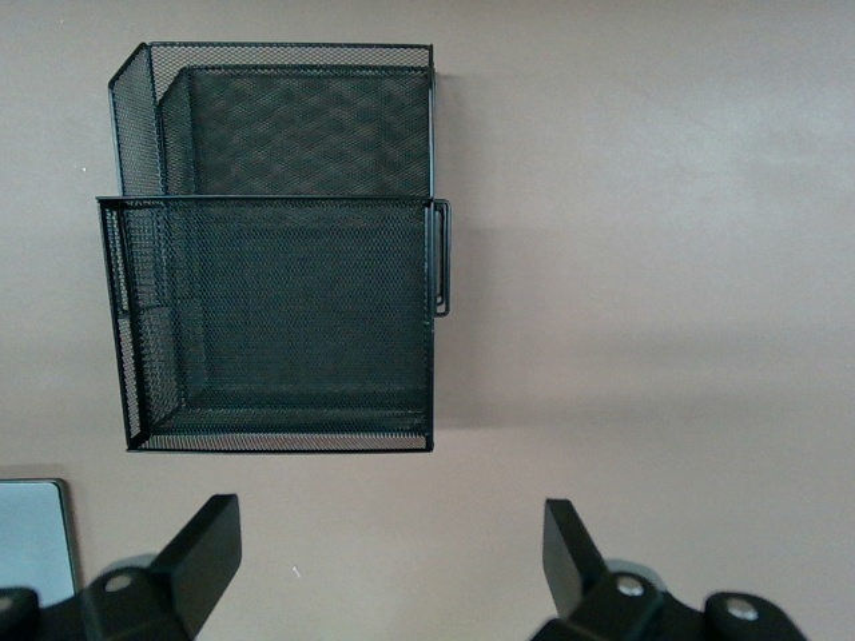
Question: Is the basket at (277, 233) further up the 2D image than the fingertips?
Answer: yes

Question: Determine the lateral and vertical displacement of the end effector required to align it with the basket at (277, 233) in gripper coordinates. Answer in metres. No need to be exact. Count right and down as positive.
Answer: -0.14, -0.11

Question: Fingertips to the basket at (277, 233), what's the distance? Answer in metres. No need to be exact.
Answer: 0.41

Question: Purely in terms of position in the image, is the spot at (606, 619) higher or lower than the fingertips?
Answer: lower

